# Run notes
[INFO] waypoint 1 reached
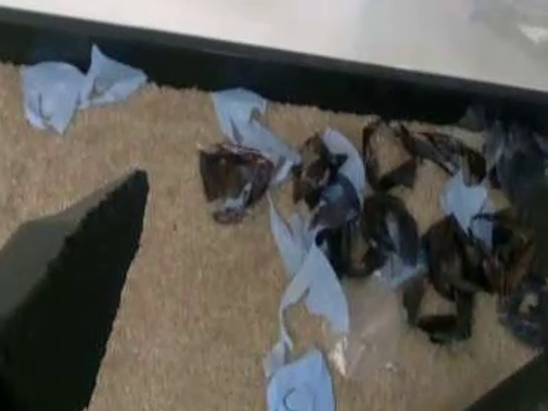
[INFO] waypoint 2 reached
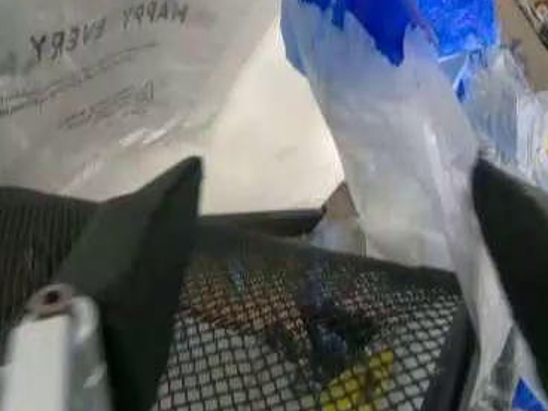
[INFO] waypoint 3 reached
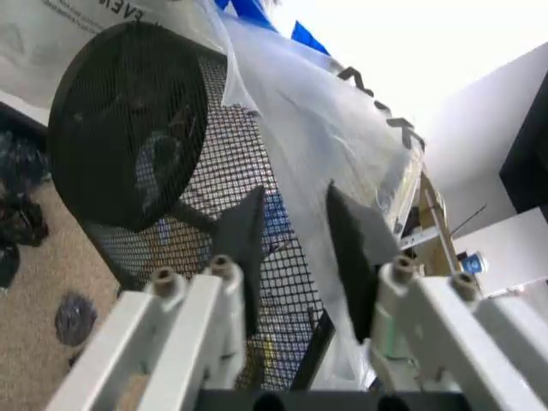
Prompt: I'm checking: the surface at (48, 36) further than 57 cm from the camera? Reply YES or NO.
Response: NO.

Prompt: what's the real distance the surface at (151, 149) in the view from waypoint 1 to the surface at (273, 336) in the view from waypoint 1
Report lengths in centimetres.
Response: 16.4

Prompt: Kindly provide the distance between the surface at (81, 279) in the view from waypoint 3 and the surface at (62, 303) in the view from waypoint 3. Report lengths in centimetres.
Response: 4.0

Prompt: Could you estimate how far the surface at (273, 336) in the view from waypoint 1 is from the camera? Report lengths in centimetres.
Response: 38.8

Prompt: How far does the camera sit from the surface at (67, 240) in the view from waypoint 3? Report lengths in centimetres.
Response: 45.8

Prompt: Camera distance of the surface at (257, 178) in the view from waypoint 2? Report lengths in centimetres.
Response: 64.9

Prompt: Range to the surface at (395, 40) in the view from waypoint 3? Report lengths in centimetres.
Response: 45.1

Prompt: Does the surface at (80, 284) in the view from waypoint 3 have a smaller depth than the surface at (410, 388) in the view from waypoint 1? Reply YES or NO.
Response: NO.

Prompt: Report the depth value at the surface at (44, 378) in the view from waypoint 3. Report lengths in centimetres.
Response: 38.4

